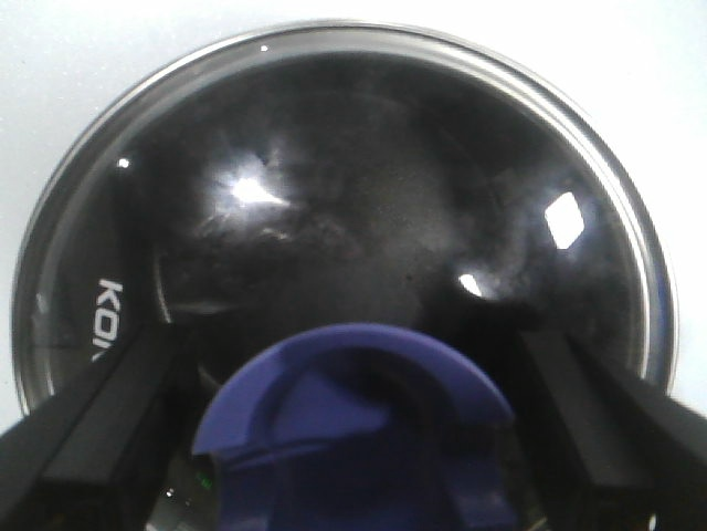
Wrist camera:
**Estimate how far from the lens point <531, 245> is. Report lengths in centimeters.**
13.7

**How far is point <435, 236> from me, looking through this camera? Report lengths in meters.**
0.141

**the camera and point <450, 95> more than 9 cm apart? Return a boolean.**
true

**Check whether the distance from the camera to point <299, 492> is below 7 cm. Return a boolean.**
false

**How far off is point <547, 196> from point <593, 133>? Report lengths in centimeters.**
1.9

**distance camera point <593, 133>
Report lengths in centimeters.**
13.5

